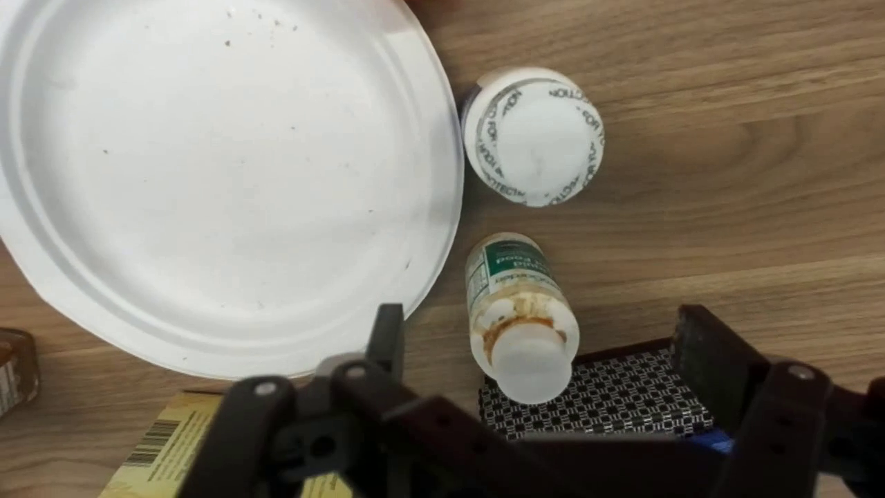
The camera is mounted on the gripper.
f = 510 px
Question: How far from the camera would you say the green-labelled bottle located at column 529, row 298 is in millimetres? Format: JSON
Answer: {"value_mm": 189}

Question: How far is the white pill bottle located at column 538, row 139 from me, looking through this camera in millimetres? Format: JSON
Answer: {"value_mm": 158}

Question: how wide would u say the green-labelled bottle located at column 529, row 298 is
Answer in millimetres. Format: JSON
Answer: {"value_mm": 40}

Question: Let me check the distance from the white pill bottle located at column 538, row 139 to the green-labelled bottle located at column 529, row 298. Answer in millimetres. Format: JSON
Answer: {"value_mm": 61}

